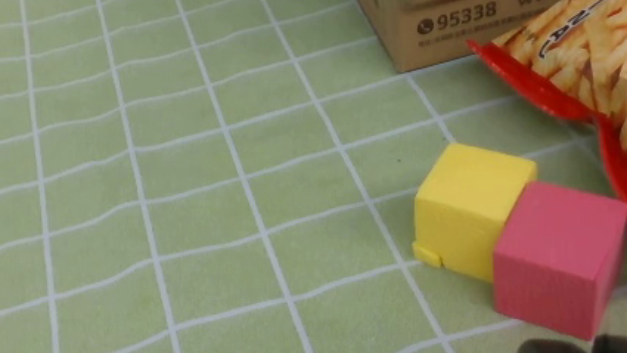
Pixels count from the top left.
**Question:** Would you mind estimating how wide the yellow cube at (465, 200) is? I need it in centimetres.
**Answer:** 3.4 centimetres

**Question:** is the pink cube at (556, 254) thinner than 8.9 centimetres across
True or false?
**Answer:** True

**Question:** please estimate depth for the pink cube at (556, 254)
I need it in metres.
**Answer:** 0.304 metres

